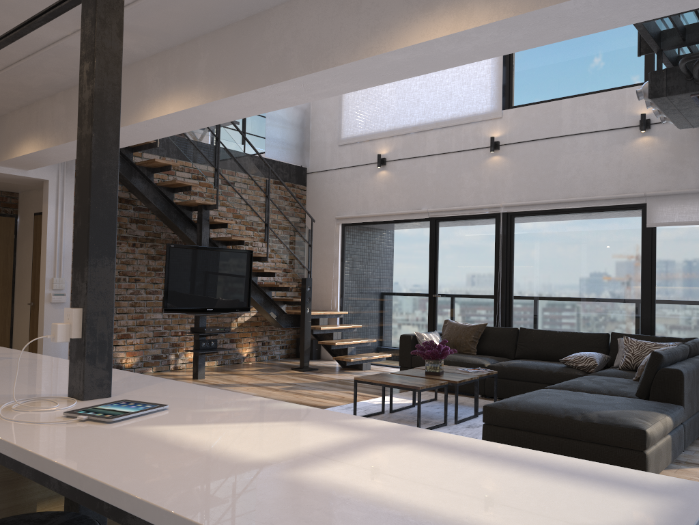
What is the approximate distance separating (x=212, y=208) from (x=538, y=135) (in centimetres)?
389

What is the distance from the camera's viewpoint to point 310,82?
11.0 feet

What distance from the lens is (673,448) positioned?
12.6ft

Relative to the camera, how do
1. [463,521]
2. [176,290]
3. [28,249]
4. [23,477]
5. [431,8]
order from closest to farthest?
[463,521]
[23,477]
[431,8]
[176,290]
[28,249]

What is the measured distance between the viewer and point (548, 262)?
707 centimetres

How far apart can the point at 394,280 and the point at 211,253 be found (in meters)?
2.72

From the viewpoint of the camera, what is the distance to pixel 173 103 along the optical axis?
4.02m

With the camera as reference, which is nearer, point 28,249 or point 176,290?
point 176,290

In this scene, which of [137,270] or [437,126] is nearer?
[137,270]

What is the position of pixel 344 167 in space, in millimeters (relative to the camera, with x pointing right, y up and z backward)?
(-76, 1554, -8999)

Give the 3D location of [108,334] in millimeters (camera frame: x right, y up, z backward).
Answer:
(-798, -207, -2001)

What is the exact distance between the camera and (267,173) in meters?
8.83

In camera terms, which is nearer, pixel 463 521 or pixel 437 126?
pixel 463 521

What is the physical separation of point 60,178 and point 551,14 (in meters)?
5.63

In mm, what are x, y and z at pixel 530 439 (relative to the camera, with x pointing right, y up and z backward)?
(1121, -1038, -3743)

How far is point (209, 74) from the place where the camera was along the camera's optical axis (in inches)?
149

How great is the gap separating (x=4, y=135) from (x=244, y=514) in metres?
5.93

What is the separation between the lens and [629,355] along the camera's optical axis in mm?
5581

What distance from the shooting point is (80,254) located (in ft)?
6.48

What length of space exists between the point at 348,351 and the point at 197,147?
3.30 metres

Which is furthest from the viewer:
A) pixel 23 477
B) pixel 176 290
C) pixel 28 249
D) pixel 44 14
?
pixel 28 249

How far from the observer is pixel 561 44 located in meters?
7.05

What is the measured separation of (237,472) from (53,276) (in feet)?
19.7
